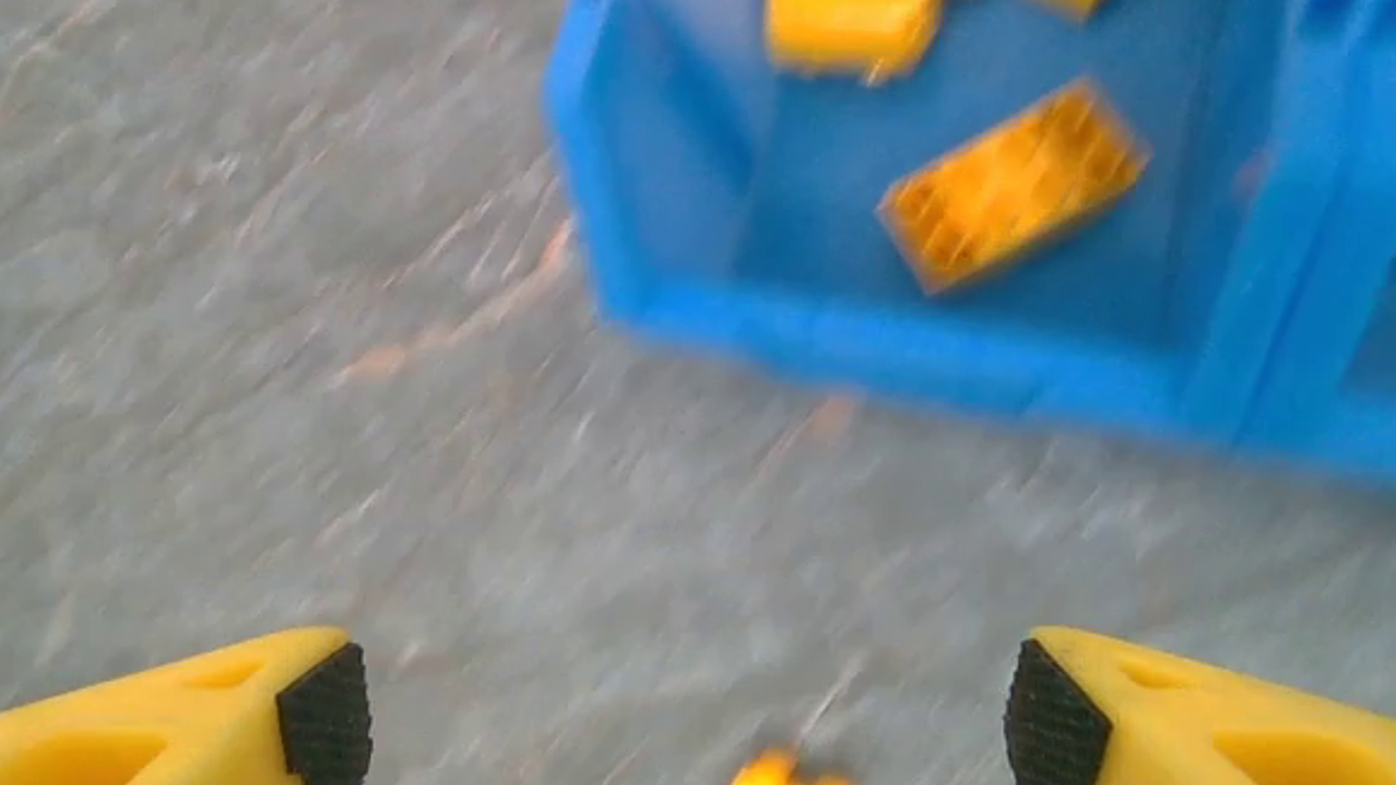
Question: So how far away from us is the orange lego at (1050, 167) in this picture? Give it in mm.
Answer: It's 256 mm away.

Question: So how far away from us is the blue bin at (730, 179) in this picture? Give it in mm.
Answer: It's 286 mm away.

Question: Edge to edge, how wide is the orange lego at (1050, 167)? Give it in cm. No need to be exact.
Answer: 3 cm, roughly.

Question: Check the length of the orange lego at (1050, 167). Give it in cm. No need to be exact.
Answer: Somewhere around 7 cm.

